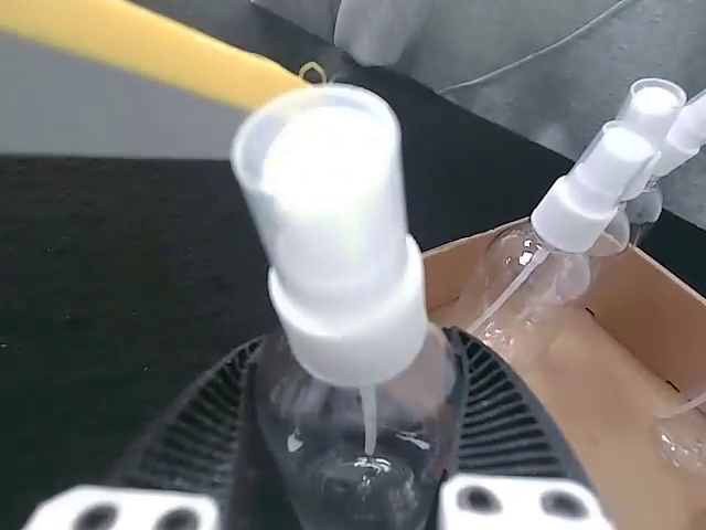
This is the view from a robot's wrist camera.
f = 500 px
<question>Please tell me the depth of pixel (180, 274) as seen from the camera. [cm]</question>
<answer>26.4</answer>
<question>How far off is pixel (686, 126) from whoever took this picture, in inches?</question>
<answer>8.0</answer>
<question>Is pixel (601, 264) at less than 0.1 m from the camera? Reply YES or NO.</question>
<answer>NO.</answer>
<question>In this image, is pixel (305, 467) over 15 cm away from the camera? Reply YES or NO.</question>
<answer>NO.</answer>
